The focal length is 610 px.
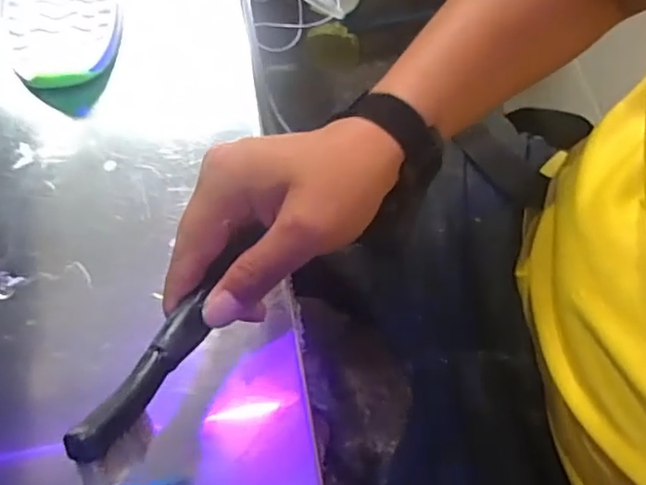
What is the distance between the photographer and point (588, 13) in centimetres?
37.1

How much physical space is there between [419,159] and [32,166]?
10.59 inches

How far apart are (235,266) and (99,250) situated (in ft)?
0.50

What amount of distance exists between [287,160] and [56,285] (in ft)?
0.64

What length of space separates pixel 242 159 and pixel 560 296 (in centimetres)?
20.6

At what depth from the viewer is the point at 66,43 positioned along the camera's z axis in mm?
434

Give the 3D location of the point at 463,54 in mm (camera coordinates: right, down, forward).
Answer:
(80, -109, 337)

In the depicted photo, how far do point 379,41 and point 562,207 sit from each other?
3.066 ft

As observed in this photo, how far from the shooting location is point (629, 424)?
0.33 meters

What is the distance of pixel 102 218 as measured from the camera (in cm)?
41.0

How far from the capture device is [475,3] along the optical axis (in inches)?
13.44

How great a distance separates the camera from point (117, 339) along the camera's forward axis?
38.7cm

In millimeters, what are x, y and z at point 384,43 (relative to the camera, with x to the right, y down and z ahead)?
(129, -426, 1238)

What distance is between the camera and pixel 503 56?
0.36 meters

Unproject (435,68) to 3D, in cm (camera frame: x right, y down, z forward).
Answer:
(6.2, -9.9, 32.9)

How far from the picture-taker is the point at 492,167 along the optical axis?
50.0 cm

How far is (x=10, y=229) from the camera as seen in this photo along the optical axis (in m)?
0.40
